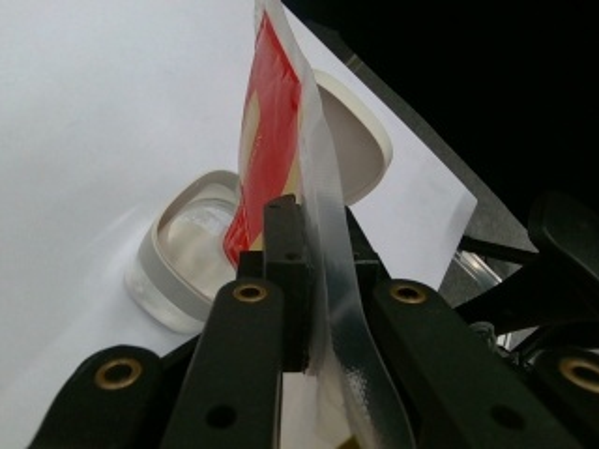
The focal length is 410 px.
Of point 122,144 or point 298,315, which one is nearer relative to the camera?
point 298,315

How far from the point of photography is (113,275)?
0.913 feet

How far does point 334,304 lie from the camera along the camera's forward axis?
79mm

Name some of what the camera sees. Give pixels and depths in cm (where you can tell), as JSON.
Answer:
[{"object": "clear container", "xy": [188, 253]}, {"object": "red label", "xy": [272, 141], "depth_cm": 13.7}]

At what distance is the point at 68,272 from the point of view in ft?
0.865

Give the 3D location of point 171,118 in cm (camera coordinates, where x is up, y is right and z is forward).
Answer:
(9.3, -11.3, 34.7)

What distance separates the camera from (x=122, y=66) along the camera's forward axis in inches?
13.39

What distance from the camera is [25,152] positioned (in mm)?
275

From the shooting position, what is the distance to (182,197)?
0.722 feet

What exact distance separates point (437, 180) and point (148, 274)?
38.2 centimetres

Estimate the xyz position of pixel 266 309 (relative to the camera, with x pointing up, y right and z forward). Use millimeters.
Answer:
(-15, -6, 71)

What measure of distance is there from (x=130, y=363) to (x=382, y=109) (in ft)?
1.576

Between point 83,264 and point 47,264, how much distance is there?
0.073ft

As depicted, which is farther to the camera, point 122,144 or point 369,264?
point 122,144

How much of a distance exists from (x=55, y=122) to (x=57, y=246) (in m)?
0.100

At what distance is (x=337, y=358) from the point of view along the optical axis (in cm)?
7.3

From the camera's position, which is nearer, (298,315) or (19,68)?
(298,315)

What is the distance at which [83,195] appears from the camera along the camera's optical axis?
286 millimetres
